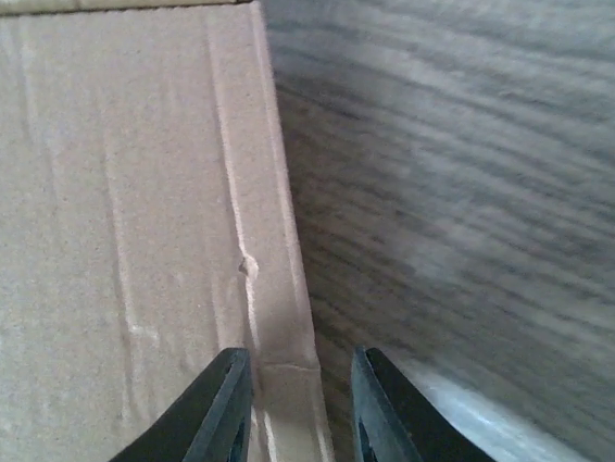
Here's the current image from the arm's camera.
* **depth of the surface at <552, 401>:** 4.1 inches
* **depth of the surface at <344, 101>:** 5.2 inches
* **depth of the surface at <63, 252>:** 3.4 inches
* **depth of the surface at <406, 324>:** 4.8 inches
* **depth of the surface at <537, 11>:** 4.1 inches
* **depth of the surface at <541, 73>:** 4.1 inches
